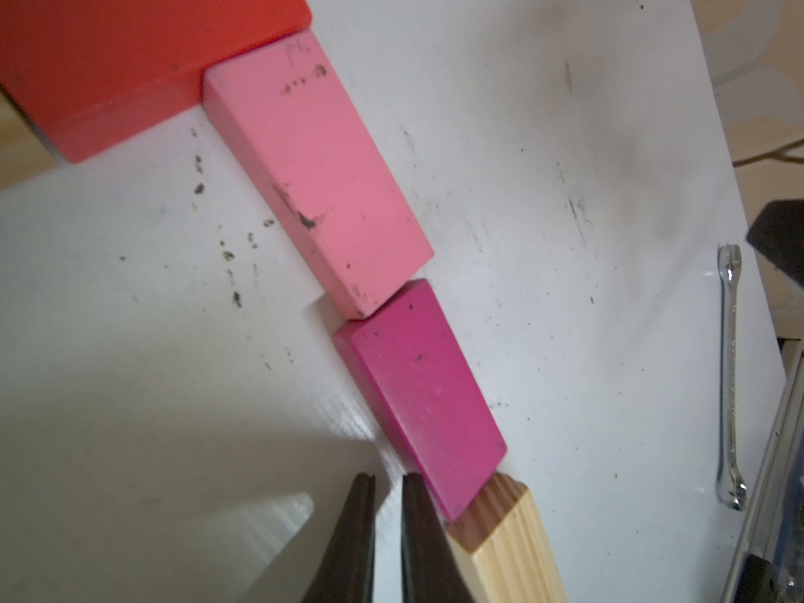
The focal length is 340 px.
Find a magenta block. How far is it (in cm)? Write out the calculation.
Position in the image: (422, 397)
Edge pixels: (379, 309), (479, 491)
Apparent size = sqrt((479 - 379)**2 + (491 - 309)**2) = 208 px
Actual size ~ 6.3 cm
Depth = focal length * actual size / apparent size = 340 * 6.3 / 208 = 10.3 cm
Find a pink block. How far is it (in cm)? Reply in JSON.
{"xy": [321, 171], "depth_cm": 8.2}
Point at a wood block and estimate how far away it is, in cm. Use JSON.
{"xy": [505, 543], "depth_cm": 10.7}
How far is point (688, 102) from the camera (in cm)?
21.5
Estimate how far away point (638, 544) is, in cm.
16.9
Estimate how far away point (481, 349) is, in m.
0.120
